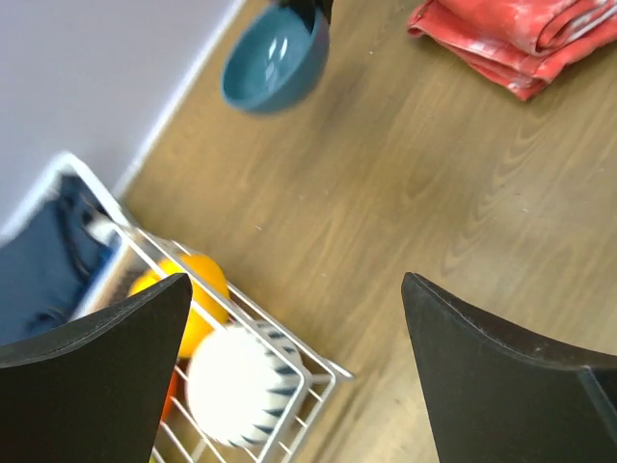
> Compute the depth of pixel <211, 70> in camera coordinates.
I'd estimate 24.4 in.
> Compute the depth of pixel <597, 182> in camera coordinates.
I'd estimate 12.2 in.
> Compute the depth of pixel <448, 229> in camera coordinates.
I'd estimate 14.1 in.
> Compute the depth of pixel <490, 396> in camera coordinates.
I'd estimate 3.0 in.
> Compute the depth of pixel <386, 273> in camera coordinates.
I'd estimate 14.7 in.
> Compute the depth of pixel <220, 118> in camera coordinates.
I'd estimate 22.5 in.
